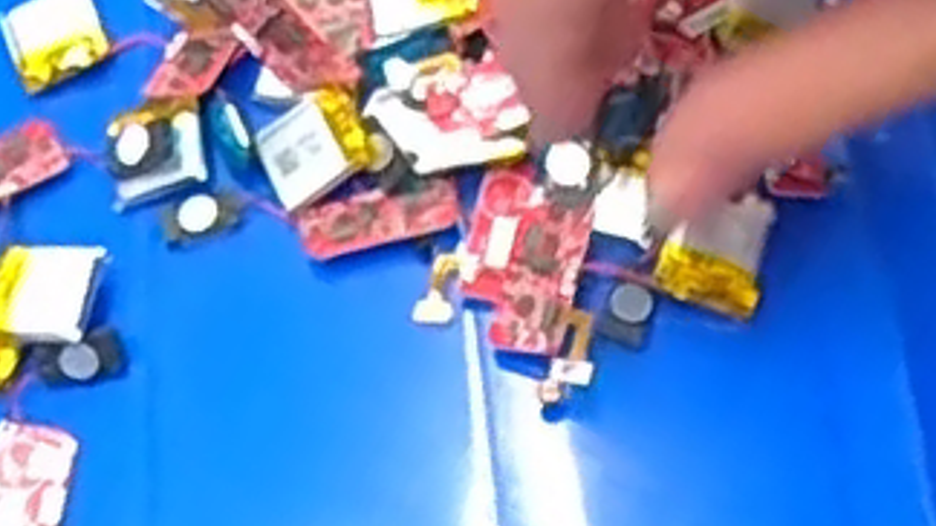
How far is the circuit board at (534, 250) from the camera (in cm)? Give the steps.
Opposite edges: (535, 169), (489, 344)
True size ~ 3.4 cm
Size in pixels = sqrt((535 - 489)**2 + (344 - 169)**2) = 181 px
Focal length ~ 1610 px
Distance from the camera = focal length * true size / size in pixels = 1610 * 3.4 / 181 = 30.2 cm
